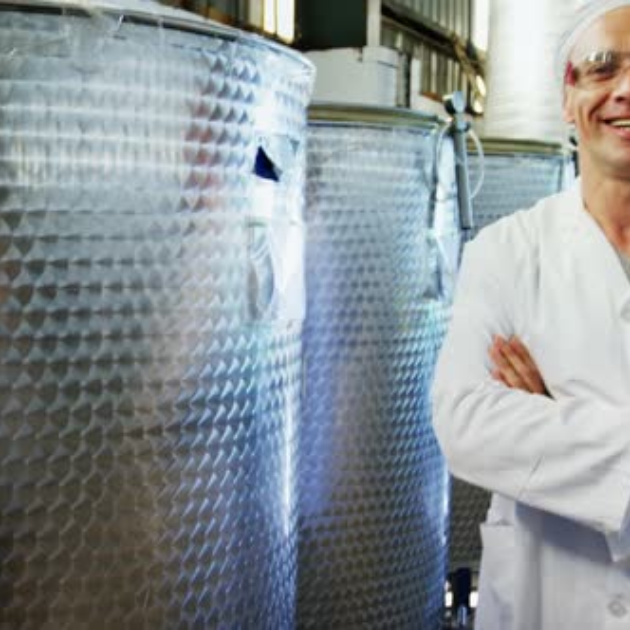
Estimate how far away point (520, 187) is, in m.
2.664
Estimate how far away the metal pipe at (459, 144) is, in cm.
209.2
